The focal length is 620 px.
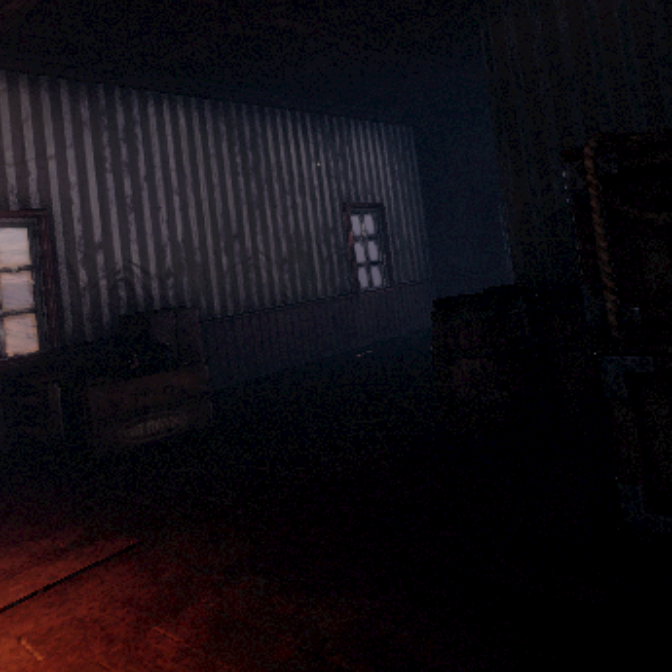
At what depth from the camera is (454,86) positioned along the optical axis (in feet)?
31.7

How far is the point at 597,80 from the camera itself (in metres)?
4.88

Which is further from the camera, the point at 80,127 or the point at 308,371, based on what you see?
the point at 308,371

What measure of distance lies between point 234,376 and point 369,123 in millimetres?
5186

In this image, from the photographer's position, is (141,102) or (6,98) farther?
(141,102)

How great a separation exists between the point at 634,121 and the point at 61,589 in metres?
4.91

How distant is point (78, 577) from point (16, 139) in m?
4.58

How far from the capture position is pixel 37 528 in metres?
3.98

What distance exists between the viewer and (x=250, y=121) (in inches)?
329

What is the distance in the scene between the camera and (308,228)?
9.28m

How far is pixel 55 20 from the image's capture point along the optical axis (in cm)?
522

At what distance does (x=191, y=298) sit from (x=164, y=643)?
5.37 m

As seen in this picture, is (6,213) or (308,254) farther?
(308,254)

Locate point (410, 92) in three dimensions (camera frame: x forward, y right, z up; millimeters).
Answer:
(9641, 1194, 3981)

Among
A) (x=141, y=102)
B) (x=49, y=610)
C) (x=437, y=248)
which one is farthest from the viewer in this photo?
(x=437, y=248)

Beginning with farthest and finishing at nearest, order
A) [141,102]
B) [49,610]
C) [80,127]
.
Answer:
[141,102] → [80,127] → [49,610]

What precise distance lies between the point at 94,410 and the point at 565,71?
4.81 m

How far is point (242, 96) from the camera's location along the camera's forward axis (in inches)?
322

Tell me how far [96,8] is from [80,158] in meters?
1.81

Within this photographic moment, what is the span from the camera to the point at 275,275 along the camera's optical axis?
874 centimetres

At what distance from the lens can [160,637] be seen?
2710 mm

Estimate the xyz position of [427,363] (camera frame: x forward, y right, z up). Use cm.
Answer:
(803, 111, -25)

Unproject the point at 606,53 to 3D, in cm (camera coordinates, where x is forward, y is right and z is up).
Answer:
(479, 215, 227)
